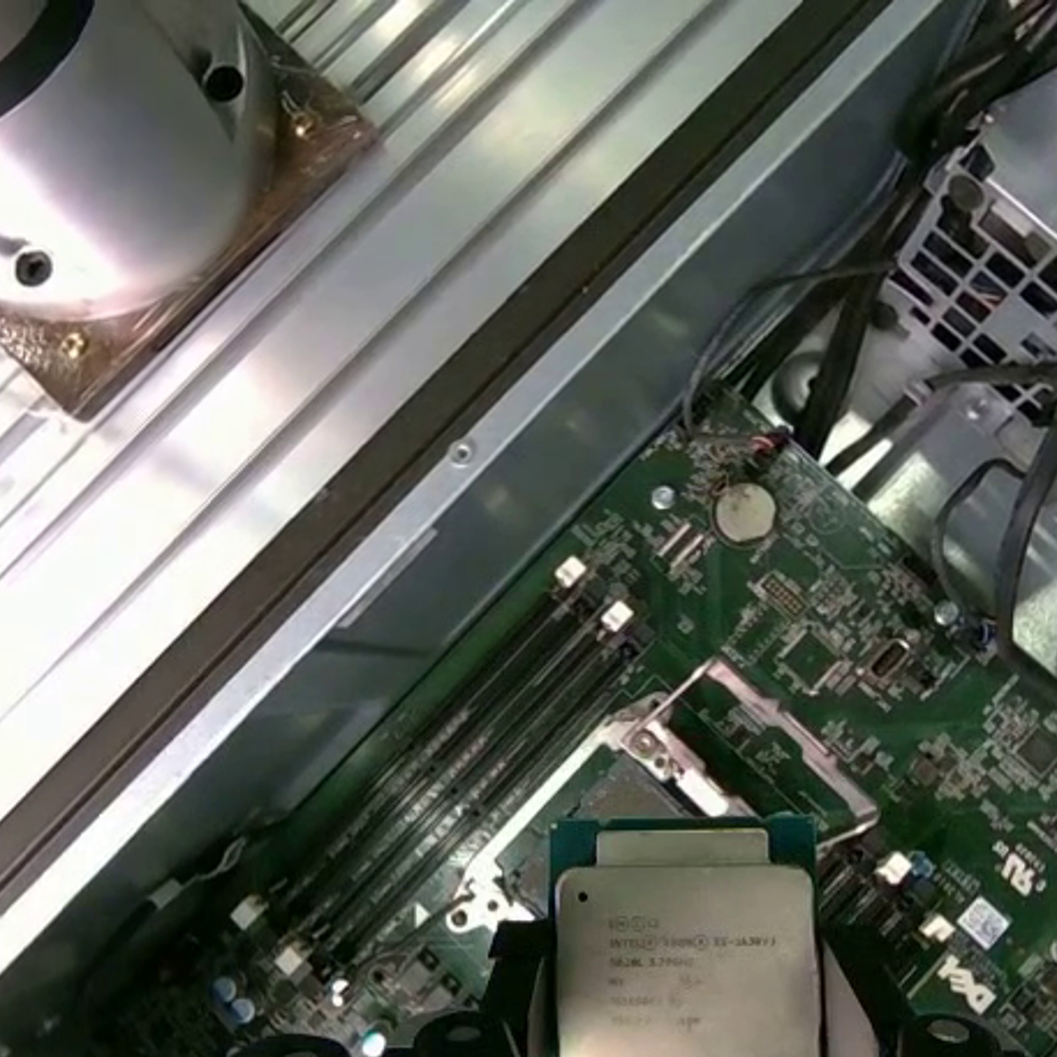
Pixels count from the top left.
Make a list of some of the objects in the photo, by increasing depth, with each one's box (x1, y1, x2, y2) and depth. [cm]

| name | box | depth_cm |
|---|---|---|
| black cable | [74, 816, 282, 1013] | 27.8 |
| black cable | [930, 458, 1025, 618] | 28.5 |
| black cable | [680, 261, 890, 437] | 29.6 |
| black memory slot | [333, 648, 627, 967] | 30.0 |
| black memory slot | [284, 594, 578, 916] | 30.3 |

